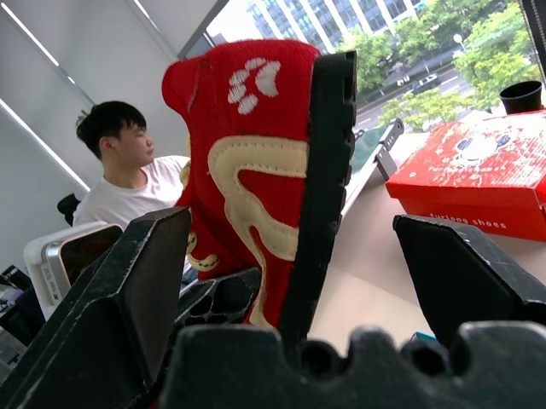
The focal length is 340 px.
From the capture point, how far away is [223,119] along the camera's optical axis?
0.356 feet

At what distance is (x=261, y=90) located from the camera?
10.0cm

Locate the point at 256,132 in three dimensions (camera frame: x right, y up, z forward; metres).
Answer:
(-0.004, 0.022, 0.103)

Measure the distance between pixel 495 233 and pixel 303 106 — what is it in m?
0.41

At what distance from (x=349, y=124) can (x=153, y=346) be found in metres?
0.07

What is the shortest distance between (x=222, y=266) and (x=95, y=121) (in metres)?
0.99

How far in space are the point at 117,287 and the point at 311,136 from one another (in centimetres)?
6.4

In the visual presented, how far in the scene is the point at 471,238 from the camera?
74 mm

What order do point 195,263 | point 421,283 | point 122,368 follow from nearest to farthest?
1. point 122,368
2. point 421,283
3. point 195,263

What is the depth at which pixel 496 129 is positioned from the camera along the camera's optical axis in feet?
1.42

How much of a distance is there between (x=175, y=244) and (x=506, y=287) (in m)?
0.07

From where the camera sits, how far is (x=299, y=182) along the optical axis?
0.331ft

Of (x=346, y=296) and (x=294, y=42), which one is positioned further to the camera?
(x=346, y=296)

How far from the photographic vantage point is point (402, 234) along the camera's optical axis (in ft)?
0.34

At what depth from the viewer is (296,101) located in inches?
3.78

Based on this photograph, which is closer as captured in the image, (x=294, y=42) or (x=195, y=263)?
(x=294, y=42)

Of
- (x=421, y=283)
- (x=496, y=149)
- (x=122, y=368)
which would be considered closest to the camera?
(x=122, y=368)

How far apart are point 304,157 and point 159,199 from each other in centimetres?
102.2

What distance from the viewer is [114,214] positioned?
1.00m

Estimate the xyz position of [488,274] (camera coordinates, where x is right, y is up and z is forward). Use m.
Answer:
(0.043, -0.014, 0.065)

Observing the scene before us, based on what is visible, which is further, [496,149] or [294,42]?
[496,149]

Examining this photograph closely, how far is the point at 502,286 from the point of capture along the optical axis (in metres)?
0.06

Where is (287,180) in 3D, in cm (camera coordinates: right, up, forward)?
(0.6, 0.7, 10.2)
